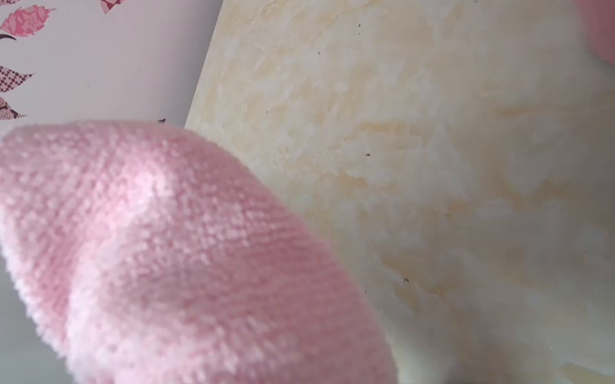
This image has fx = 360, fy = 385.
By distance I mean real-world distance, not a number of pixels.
The straight-line distance between the spot at column 539, row 84 and the spot at column 73, row 94 is 57.7 cm.
The straight-line distance between the spot at column 336, row 107 and the spot at column 113, row 24 is 41.0 cm.
The straight-line distance between the spot at column 312, row 8 and the spot at column 537, row 10 is 23.7 cm.
The spot at column 539, row 84 is at a depth of 30.1 cm.
